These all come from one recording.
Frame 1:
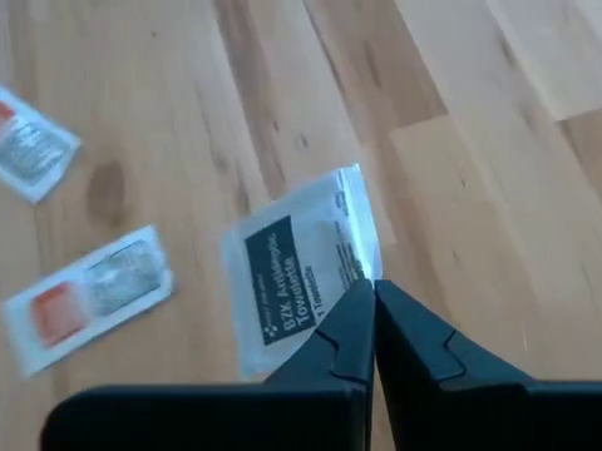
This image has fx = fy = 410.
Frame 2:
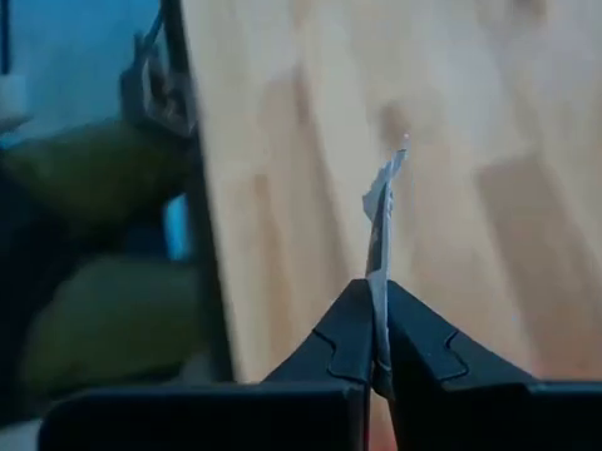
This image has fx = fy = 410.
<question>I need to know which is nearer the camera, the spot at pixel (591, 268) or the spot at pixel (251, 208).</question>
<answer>The spot at pixel (591, 268) is the nearer one.</answer>
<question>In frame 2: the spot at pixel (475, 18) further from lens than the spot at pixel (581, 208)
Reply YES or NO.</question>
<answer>YES</answer>
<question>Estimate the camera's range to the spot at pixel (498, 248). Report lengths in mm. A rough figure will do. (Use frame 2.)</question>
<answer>229 mm or so.</answer>
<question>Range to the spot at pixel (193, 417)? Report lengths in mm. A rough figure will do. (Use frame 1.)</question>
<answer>Its depth is about 36 mm.</answer>
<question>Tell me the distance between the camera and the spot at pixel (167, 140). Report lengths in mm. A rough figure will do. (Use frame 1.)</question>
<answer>About 181 mm.</answer>
